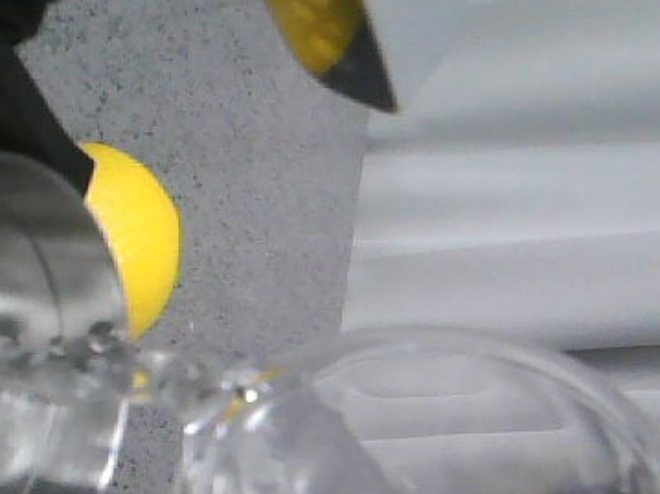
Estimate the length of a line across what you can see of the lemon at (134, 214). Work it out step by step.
Real span ≈ 5.6 cm
Edges: (111, 147), (165, 303)
Apparent span = √((165 − 111)² + (303 − 147)²) = 165 px
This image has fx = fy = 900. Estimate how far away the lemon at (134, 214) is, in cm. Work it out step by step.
Depth = focal length × real span ÷ apparent span = 900 × 5.6 ÷ 165 = 30.5 cm
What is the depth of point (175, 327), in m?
0.459
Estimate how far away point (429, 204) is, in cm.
71.9
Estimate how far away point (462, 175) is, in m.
0.728
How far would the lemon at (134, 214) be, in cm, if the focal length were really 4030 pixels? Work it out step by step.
Depth = focal length × real span ÷ apparent span = 4030 × 5.6 ÷ 165 = 136.8 cm
